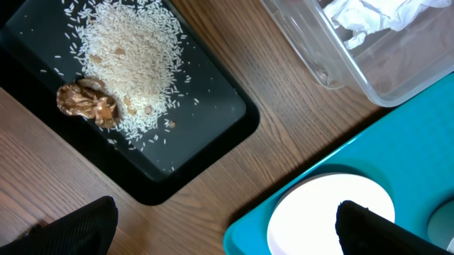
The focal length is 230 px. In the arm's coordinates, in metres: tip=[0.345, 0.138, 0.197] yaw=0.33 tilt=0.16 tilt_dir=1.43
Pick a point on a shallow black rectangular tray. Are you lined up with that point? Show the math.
Shallow black rectangular tray: at (212, 121)
Where the gripper would land: (216, 105)
Offset right in the picture ≈ -0.005 m
Offset up in the picture ≈ -0.021 m
Picture right, in the arm's axes = (cos(yaw), sin(yaw)) = (cos(0.33), sin(0.33)) = (0.946, 0.324)
Picture up, in the arm's axes = (-sin(yaw), cos(yaw)) = (-0.324, 0.946)
Move = offset right * picture right + offset up * picture up = -0.005 * (0.946, 0.324) + (-0.021) * (-0.324, 0.946) = (0.002, -0.021) m
New position = tip + move = (0.345, 0.138) + (0.002, -0.021) = (0.347, 0.117) m
Length of the move = sqrt(0.002^2 + (-0.021)^2) = 0.021 m
Lined up (within 0.02 m)? 0.021 >= 0.02, so no
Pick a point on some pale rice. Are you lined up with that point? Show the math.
Pale rice: at (131, 57)
Where the gripper would land: (216, 105)
Offset right in the picture ≈ -0.096 m
Offset up in the picture ≈ 0.056 m
Picture right, in the arm's axes = (cos(yaw), sin(yaw)) = (cos(0.33), sin(0.33)) = (0.946, 0.324)
Picture up, in the arm's axes = (-sin(yaw), cos(yaw)) = (-0.324, 0.946)
Move = offset right * picture right + offset up * picture up = -0.096 * (0.946, 0.324) + 0.056 * (-0.324, 0.946) = (-0.109, 0.022) m
New position = tip + move = (0.345, 0.138) + (-0.109, 0.022) = (0.236, 0.160) m
Length of the move = sqrt((-0.109)^2 + 0.022^2) = 0.111 m
Lined up (within 0.02 m)? 0.111 >= 0.02, so no
